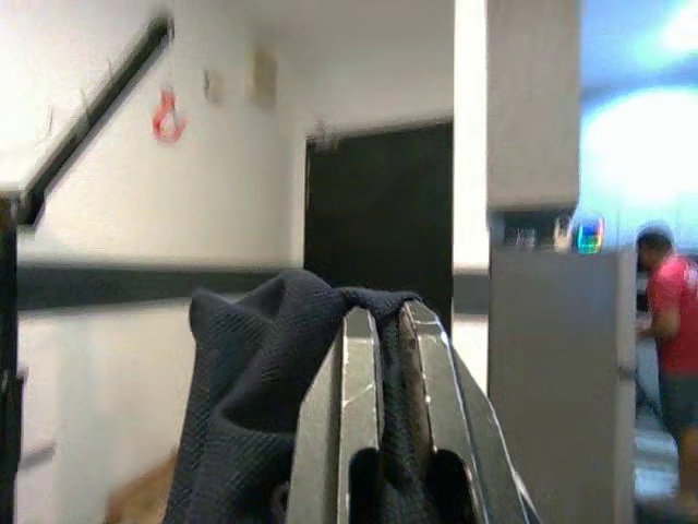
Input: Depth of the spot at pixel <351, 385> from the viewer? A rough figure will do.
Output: 8 cm.
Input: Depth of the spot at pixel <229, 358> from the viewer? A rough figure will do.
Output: 11 cm.
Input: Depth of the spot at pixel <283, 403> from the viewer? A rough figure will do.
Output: 10 cm.
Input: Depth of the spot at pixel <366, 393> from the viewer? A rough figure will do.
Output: 8 cm.
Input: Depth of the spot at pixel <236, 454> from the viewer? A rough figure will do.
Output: 8 cm.
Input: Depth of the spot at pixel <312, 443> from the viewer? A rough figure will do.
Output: 7 cm.
